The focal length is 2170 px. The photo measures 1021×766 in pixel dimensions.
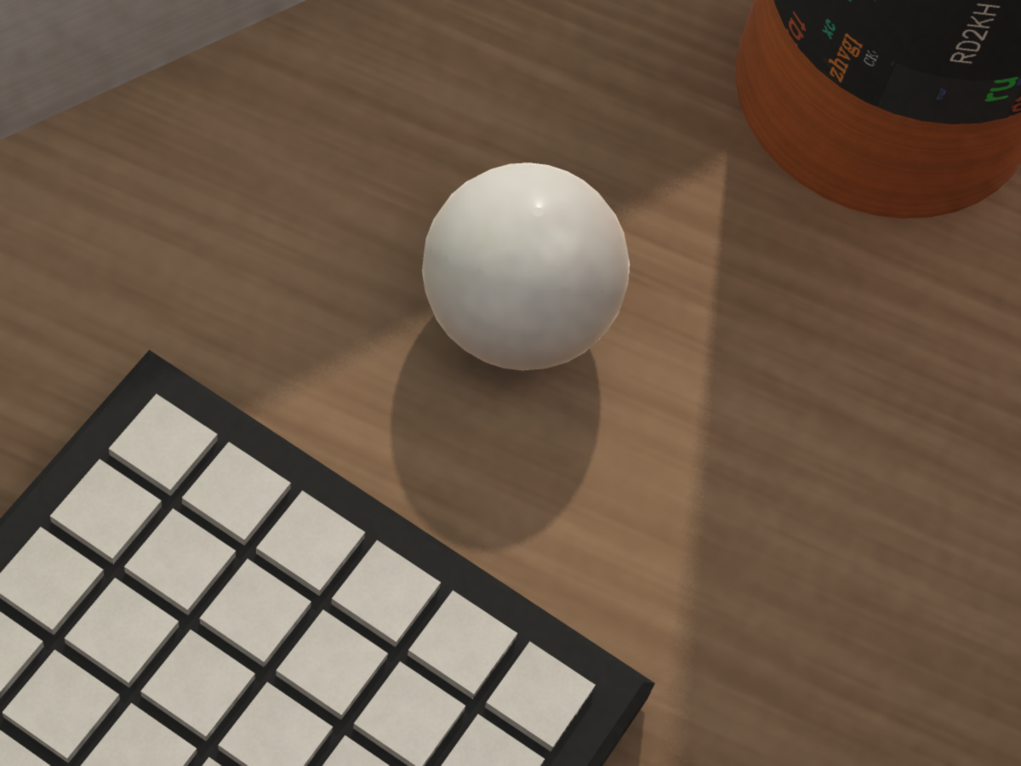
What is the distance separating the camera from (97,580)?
440mm

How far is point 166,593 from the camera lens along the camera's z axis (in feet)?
1.439

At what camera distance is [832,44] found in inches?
18.87

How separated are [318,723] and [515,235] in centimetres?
10.9

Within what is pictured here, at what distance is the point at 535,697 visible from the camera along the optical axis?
0.437 m

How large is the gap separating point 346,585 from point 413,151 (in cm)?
12.0

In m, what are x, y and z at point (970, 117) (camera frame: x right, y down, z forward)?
(0.103, -0.059, 0.484)

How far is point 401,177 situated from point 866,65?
0.111 meters

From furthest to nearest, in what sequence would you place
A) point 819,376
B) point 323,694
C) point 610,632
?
1. point 819,376
2. point 610,632
3. point 323,694

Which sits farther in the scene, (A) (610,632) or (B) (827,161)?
(B) (827,161)

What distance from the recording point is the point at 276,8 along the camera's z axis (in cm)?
52.7

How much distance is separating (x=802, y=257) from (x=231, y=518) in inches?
6.04

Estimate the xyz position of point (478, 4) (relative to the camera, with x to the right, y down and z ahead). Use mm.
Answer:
(-8, -94, 537)

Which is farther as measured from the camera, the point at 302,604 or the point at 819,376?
the point at 819,376

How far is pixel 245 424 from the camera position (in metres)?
0.461

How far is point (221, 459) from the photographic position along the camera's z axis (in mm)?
454

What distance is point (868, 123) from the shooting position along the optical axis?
49.2cm
